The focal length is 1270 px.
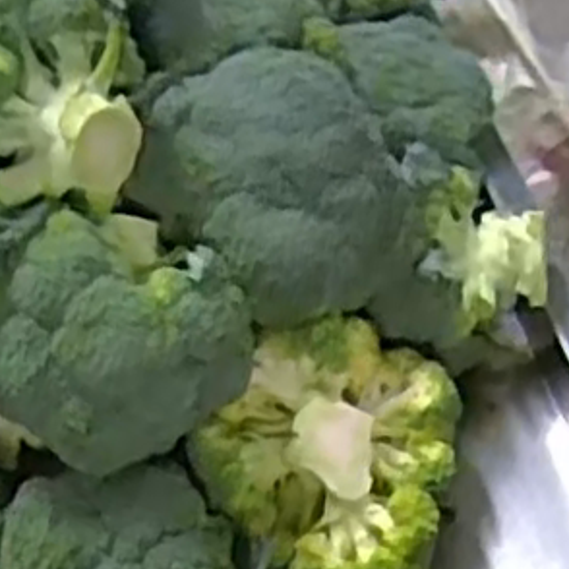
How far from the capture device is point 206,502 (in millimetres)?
549

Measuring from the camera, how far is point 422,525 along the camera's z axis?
0.556 m

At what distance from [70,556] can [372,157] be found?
223mm

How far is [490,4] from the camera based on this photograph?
900mm

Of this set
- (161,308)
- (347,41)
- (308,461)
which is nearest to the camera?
(161,308)

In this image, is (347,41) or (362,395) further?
(347,41)

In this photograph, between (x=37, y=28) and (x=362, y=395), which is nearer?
(x=37, y=28)

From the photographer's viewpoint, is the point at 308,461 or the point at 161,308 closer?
the point at 161,308

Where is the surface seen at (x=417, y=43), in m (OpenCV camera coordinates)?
(0.078, -0.142, 0.756)

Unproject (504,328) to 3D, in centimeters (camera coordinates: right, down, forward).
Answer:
(12.3, 2.4, 70.6)

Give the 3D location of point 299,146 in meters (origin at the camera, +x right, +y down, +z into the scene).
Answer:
(0.006, -0.060, 0.558)

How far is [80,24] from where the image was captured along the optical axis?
0.521m

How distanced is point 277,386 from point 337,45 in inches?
8.54

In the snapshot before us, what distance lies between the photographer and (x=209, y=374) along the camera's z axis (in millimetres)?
528

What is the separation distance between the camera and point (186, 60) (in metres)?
0.673

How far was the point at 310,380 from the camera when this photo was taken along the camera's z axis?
0.583 m

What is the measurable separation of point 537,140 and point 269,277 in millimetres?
385

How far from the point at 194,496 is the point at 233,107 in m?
0.171

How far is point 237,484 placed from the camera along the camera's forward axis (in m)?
0.563

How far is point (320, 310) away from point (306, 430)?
0.054 m

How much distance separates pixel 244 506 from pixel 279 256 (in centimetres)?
11.2

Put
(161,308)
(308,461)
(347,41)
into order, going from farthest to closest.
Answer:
(347,41)
(308,461)
(161,308)

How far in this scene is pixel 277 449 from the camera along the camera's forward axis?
0.568 meters
